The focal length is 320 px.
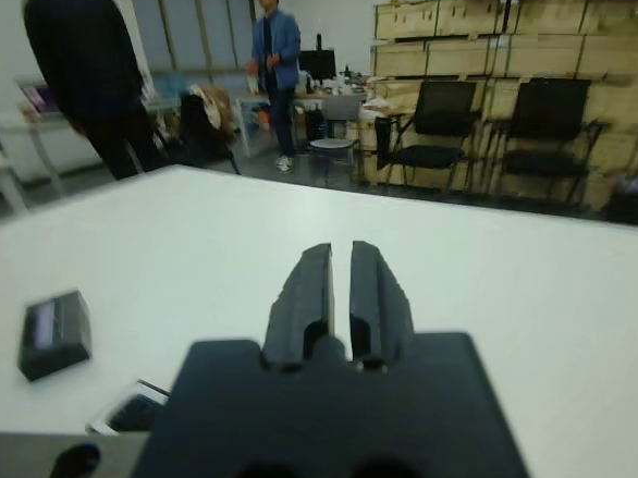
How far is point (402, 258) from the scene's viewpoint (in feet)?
1.469

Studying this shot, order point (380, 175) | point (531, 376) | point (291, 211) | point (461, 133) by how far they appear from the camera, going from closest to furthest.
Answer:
point (531, 376)
point (291, 211)
point (461, 133)
point (380, 175)

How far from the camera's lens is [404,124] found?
8.721ft

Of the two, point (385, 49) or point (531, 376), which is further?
point (385, 49)

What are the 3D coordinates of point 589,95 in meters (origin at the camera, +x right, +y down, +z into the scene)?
(1.810, -0.966, 2.096)

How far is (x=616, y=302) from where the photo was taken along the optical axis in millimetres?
328

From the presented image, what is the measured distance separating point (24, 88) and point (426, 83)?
293.9 centimetres

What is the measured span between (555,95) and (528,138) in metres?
0.296

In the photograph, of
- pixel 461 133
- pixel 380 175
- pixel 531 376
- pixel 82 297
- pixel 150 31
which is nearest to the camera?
pixel 531 376

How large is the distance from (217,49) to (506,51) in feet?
13.136

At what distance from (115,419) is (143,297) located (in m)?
0.200

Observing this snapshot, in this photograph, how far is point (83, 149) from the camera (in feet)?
11.350

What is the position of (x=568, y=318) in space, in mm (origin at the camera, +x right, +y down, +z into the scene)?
(259, 82, 313)

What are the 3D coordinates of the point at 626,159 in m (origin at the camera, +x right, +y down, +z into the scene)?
(2.108, -0.551, 2.096)

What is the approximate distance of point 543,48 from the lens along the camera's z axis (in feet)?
7.116

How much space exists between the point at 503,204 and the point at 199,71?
4386 millimetres

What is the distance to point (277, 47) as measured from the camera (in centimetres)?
275.3

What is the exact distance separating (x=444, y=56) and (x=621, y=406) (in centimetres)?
316.0

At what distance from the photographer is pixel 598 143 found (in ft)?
7.056

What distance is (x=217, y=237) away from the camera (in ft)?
1.817

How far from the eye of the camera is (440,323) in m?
0.324

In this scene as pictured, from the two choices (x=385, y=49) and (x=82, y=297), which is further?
(x=385, y=49)

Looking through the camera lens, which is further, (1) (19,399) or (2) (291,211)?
(2) (291,211)
